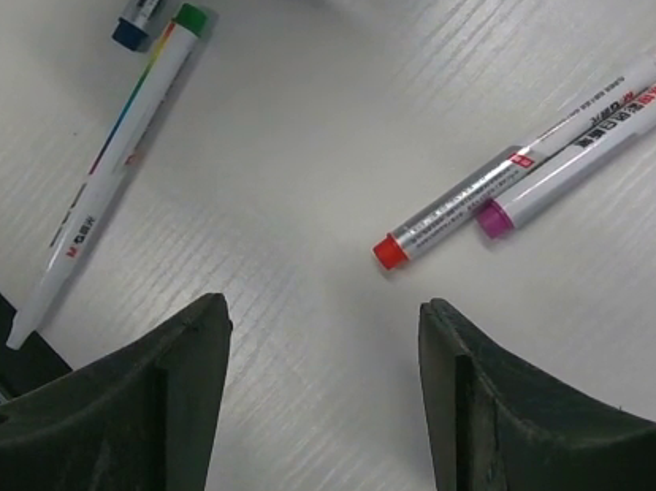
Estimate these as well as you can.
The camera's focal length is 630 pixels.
Going to the green cap at (192, 18) after the red cap at (389, 251), would the gripper head right or left?
left
Scanning this photo from top to bottom, which of the magenta cap at (495, 222) or the green cap at (192, 18) do you reach last?
the magenta cap
If a cursor that belongs on the green cap at (192, 18) sat on the magenta cap at (495, 222) instead, which way would it be off, left or right?
right
Suppose the magenta cap at (495, 222) and a cup placed at the exact middle of the image trade positions. Which way does the magenta cap at (495, 222) travel, left or right?
left
